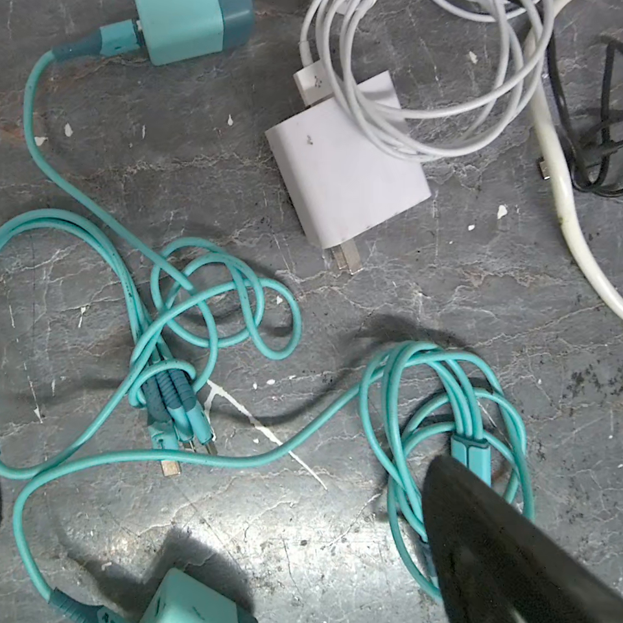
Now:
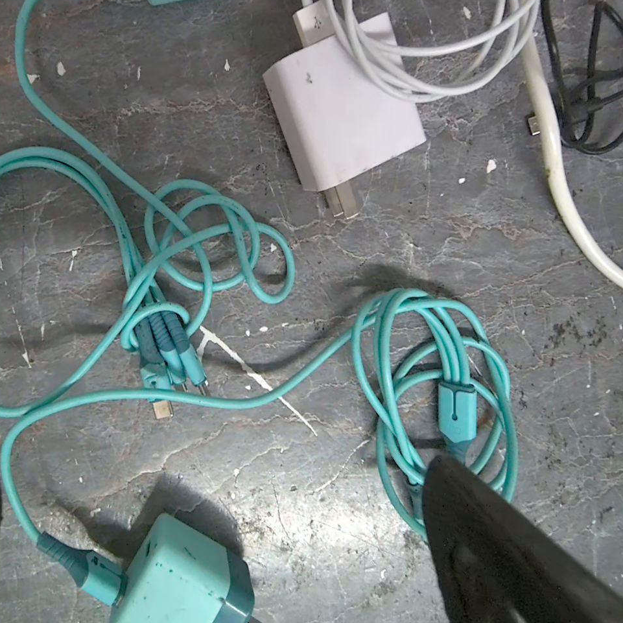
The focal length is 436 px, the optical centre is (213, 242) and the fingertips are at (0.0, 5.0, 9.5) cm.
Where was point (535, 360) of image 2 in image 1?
[553, 410]
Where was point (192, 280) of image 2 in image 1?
[197, 337]
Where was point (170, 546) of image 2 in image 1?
[179, 607]
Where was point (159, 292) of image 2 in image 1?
[165, 348]
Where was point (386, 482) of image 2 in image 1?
[398, 537]
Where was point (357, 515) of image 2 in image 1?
[369, 570]
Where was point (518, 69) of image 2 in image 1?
[527, 114]
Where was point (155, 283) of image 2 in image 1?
[161, 340]
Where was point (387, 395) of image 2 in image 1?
[397, 451]
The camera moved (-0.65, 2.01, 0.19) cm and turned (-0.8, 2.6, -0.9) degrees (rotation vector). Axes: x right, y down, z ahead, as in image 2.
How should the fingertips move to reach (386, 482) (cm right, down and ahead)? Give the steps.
Same point in image 1: (398, 537)
Lens distortion: small
Without the rotation = (398, 537) rotated by (0.8, -2.6, 0.9) degrees = (369, 526)
Parallax in y = 526 - 482 = 44 px
Pixels from centre = 526 - 242 = 284 px
Depth = (focal length × move down - pixels from centre × move ahead) / parallax = (436 × 2.01 - 284 × 0.19) / 44 = (876.36 - 53.96) / 44 = 822.4 / 44 = 18.7 cm
Right of the camera ≈ 7.4 cm
Down from the camera ≈ 9.7 cm
Offset = (right, down, depth) - fingertips = (7.4, 9.7, 18.7) - (0.0, 5.0, 9.5) = (7.4, 4.7, 9.2) cm
If I closed now, would that point be between the fingertips? no
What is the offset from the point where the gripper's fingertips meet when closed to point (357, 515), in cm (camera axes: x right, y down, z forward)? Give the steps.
Same point in image 1: (369, 570)
Lens distortion: small
Without the rotation = (369, 570) rotated by (0.8, -2.6, 0.9) degrees = (341, 558)
Parallax in y = 558 - 515 = 43 px
Pixels from centre = 558 - 242 = 316 px
Depth = (focal length × move down - pixels from centre × move ahead) / parallax = (436 × 2.01 - 316 × 0.19) / 43 = (876.36 - 60.04) / 43 = 816.32 / 43 = 19.0 cm
Right of the camera ≈ 6.3 cm
Down from the camera ≈ 11.2 cm
Offset = (right, down, depth) - fingertips = (6.3, 11.2, 19.0) - (0.0, 5.0, 9.5) = (6.3, 6.2, 9.5) cm
If I closed now, would that point be between the fingertips? no
